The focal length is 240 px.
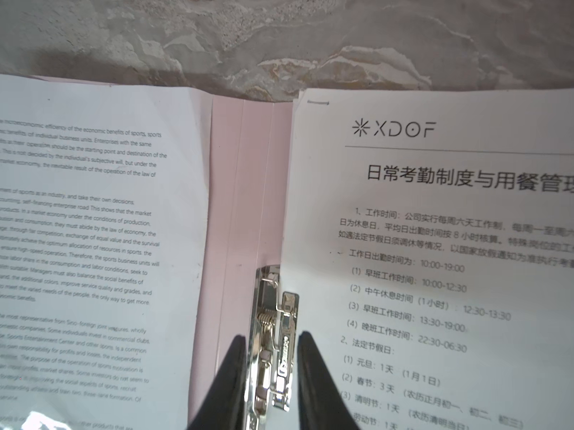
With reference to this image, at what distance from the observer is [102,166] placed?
0.162 meters

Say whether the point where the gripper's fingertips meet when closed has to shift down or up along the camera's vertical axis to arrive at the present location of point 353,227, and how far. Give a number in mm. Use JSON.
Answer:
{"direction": "up", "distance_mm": 42}

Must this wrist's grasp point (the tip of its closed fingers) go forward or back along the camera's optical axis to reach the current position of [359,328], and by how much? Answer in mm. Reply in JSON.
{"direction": "forward", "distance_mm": 54}

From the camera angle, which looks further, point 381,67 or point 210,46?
point 210,46

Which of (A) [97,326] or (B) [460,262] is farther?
(A) [97,326]

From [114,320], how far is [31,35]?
0.910 ft

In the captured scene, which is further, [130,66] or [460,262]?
[130,66]

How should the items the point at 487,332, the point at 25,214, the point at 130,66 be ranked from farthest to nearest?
1. the point at 130,66
2. the point at 25,214
3. the point at 487,332

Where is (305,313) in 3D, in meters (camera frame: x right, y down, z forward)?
(0.011, 0.058, 0.155)

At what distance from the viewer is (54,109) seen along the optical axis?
16.1 cm

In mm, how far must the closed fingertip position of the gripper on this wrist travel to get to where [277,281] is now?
64

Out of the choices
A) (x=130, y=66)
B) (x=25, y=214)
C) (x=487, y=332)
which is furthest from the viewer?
(x=130, y=66)

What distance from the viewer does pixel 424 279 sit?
0.143 metres

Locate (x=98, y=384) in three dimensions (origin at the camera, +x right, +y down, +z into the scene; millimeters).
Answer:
(-134, 113, 162)

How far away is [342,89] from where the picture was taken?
0.158m

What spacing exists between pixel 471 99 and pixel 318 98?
86 millimetres

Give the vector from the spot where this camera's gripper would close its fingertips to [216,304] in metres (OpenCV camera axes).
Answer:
(-0.040, 0.008, 0.067)

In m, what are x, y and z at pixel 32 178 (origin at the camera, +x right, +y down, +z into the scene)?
(-0.188, -0.025, 0.161)

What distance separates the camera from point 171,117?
0.169 meters

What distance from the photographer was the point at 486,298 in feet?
0.450

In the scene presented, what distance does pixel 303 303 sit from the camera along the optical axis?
0.155 meters

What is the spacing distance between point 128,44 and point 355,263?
0.797ft

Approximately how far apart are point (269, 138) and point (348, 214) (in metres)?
0.070

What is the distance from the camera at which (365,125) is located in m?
0.152

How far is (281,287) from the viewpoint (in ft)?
0.517

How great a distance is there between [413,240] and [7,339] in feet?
0.942

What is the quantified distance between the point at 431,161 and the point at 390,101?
4.2cm
